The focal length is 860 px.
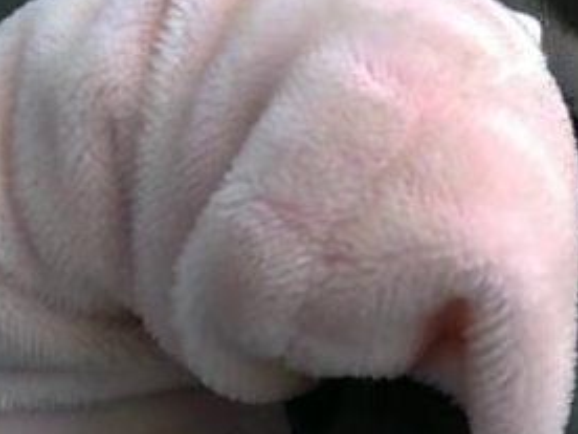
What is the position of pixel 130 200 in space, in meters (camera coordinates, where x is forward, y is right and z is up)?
(0.077, -0.013, 0.001)

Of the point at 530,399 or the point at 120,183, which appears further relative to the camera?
the point at 120,183

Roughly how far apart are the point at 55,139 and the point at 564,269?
4.7cm

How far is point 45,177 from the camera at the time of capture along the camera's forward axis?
0.08 meters

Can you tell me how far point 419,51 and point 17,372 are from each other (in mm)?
55

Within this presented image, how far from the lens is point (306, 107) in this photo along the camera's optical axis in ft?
0.21

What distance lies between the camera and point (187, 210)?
0.07 meters

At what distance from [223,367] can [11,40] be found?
0.143ft

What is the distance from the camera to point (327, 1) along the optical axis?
0.239 ft

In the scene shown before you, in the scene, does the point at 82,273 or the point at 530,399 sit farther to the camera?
the point at 82,273

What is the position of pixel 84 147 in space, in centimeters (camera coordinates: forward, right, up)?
(7.8, -1.7, 0.6)

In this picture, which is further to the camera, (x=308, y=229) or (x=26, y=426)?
(x=26, y=426)

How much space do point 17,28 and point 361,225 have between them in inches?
2.00

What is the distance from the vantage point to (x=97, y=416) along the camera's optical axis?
0.10 meters

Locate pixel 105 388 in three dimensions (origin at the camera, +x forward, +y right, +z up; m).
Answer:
(0.092, -0.019, -0.018)

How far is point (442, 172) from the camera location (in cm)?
6.0

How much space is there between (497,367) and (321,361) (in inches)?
0.53

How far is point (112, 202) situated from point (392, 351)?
3.0cm

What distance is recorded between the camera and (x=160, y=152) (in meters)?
0.07

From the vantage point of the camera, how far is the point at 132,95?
3.05 inches

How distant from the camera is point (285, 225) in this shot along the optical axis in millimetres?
61
